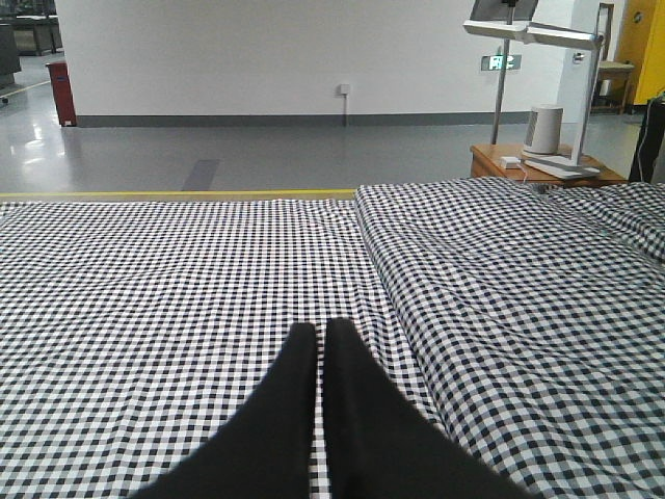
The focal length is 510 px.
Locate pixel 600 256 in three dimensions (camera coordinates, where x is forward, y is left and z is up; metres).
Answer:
(0.997, -0.540, -0.053)

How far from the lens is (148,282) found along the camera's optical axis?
41.88 inches

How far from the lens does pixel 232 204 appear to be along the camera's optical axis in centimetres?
147.4

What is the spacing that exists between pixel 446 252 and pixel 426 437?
1.016 meters

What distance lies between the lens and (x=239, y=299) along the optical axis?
1.004 m

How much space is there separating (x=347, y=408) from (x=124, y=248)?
3.959 feet

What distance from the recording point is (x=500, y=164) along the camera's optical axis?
1827mm

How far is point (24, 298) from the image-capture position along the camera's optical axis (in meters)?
1.008

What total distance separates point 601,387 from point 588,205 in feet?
2.559

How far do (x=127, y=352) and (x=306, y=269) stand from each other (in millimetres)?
407

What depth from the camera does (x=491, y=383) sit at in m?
0.684

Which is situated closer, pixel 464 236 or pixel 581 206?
pixel 464 236

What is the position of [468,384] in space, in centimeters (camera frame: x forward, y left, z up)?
(69.4, -20.0, -20.9)

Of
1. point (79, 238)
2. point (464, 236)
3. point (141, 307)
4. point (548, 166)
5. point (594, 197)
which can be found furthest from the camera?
point (548, 166)

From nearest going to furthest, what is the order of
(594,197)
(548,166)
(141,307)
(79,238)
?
(141,307) < (79,238) < (594,197) < (548,166)

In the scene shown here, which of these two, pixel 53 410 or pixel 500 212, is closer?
pixel 53 410

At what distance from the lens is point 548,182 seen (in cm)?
166.5

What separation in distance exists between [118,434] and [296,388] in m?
0.705

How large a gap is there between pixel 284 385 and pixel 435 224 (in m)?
1.153

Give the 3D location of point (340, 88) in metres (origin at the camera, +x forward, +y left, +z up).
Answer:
(4.782, -0.194, 1.299)

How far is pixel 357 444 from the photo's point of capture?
0.236ft

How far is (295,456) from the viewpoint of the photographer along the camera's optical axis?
0.067 m
